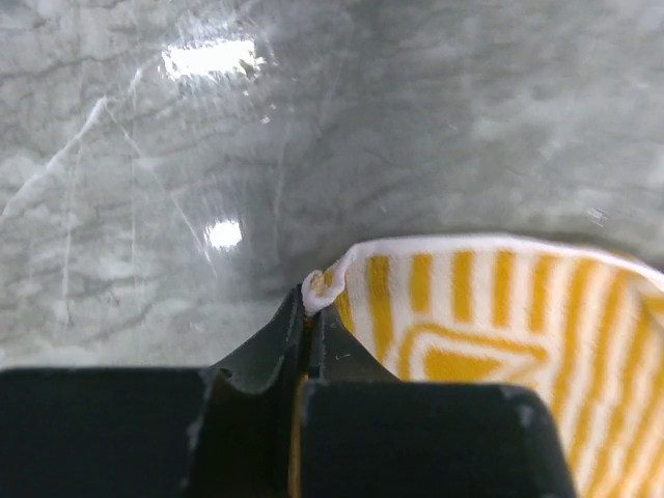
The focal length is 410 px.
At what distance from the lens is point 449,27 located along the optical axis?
0.120 meters

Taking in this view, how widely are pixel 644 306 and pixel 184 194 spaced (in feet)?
0.629

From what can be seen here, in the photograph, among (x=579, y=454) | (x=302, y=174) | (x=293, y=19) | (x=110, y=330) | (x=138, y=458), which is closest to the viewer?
(x=138, y=458)

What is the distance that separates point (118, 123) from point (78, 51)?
0.022m

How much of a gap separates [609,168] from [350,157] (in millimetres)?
94

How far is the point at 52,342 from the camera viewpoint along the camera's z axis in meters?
0.161

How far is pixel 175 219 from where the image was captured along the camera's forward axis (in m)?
0.141

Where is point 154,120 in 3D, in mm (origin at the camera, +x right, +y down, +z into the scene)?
(-55, -41, 126)

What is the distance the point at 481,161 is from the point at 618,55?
5.1cm

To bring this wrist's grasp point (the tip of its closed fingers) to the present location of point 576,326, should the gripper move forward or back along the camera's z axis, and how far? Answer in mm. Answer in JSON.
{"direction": "forward", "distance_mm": 23}

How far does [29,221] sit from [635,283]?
0.760 feet

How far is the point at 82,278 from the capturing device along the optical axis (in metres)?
0.149

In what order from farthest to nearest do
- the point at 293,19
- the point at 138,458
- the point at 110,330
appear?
the point at 110,330, the point at 293,19, the point at 138,458

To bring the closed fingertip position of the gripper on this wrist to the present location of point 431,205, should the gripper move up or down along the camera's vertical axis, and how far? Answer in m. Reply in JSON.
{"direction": "up", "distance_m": 0.034}

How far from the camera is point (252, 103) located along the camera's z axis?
0.126 meters

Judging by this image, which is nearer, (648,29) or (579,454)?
(648,29)

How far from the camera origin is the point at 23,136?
126 mm

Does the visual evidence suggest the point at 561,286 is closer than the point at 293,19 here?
No

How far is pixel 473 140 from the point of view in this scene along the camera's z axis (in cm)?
13.6

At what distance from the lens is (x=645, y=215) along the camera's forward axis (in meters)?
0.153

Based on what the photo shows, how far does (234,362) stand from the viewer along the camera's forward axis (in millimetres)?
82

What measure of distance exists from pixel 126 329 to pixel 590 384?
0.208m

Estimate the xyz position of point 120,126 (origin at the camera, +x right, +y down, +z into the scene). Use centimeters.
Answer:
(-6.6, -3.9, 12.6)

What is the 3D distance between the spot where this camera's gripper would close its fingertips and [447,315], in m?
0.056

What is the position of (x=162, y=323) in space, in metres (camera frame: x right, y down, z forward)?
(-0.066, 0.028, 0.160)

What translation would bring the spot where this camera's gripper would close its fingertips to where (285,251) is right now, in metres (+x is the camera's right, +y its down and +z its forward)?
(-0.010, -0.018, 0.000)

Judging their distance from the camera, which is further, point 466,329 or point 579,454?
point 579,454
